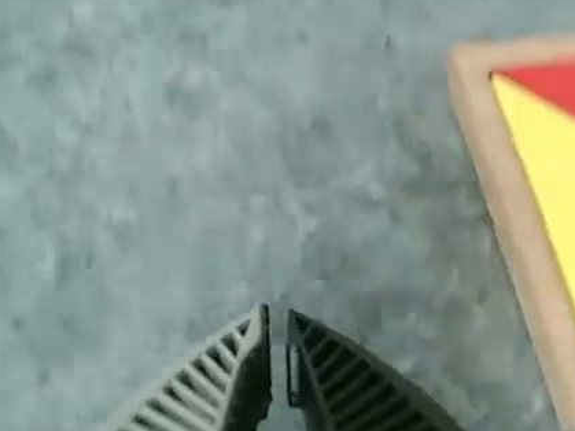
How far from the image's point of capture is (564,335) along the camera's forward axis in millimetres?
158

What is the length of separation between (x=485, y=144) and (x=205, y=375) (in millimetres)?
116

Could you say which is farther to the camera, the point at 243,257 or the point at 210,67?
the point at 210,67

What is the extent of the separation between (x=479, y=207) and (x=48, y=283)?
0.402 ft

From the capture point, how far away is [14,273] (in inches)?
6.69

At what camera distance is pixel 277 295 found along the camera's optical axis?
169 millimetres

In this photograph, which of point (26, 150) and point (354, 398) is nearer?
point (354, 398)

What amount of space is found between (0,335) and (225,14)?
0.12 metres

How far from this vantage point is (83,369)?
159 mm

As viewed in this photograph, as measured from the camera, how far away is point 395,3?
0.21 m

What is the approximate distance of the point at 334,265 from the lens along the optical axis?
17.3 cm

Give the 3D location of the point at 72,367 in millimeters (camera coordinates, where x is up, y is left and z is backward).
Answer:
(-38, 54, -160)

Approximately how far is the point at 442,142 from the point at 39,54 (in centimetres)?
12.7

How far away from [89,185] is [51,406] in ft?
0.20

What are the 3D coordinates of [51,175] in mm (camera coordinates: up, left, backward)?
(11, 66, -183)

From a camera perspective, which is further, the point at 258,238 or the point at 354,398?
the point at 258,238

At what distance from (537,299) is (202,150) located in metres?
0.10

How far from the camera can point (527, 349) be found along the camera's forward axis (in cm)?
16.4

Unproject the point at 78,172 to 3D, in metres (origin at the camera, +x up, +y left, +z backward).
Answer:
(0.012, 0.059, -0.183)

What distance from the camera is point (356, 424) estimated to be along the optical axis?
0.307ft

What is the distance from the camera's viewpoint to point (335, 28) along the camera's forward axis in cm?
20.9

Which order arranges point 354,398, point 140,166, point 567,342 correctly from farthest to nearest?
point 140,166
point 567,342
point 354,398

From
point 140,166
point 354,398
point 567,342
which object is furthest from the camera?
point 140,166
